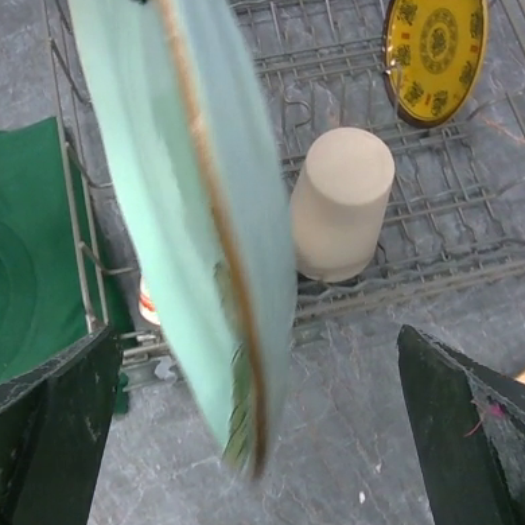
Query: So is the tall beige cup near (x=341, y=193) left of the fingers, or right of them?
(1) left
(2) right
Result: (2) right
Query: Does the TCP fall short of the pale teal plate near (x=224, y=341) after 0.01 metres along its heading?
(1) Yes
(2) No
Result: (1) Yes
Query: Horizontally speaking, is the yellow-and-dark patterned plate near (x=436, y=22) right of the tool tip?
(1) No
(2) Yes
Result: (2) Yes
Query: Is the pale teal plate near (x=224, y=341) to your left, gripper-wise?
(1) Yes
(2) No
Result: (1) Yes
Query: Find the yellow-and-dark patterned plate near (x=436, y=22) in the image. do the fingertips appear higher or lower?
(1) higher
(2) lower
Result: (2) lower
